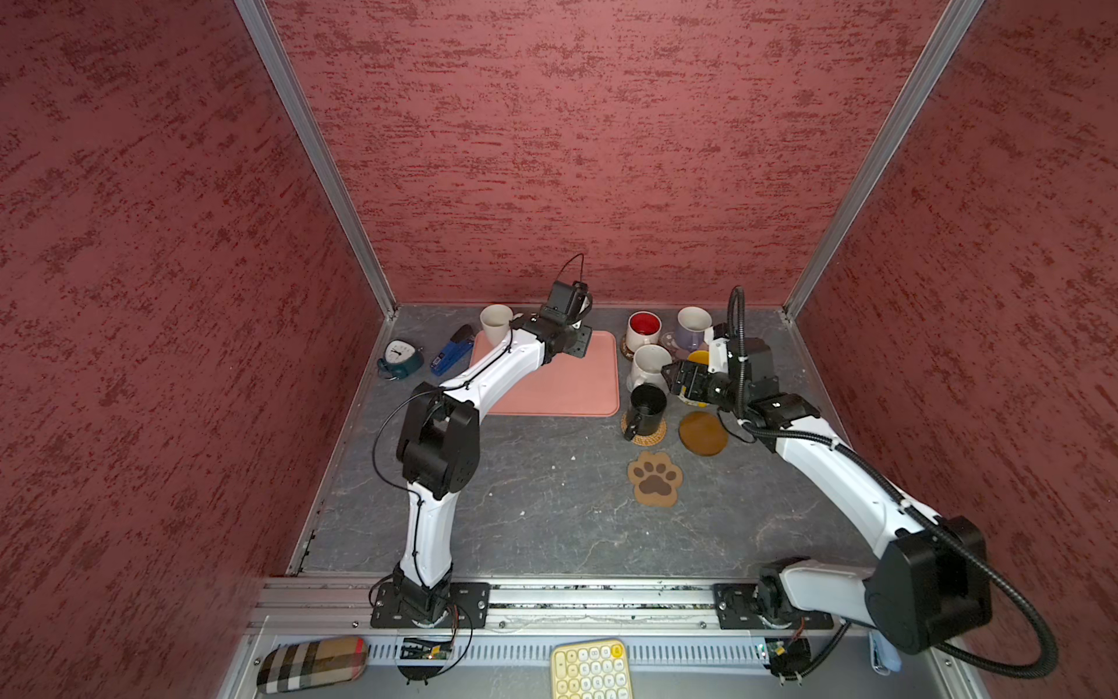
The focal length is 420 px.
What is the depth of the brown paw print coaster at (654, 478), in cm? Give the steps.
Endpoints: (652, 506), (657, 451)
Actual span ≈ 11.8 cm
Apparent span = √((657 − 652)² + (506 − 451)²) = 55 px
Depth = focal length × actual span ÷ apparent span = 420 × 11.8 ÷ 55 = 90.1 cm
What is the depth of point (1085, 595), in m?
0.56
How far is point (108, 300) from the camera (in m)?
0.51
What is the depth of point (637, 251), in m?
1.11
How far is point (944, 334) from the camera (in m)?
0.77
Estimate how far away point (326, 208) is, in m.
0.97
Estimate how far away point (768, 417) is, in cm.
58.7
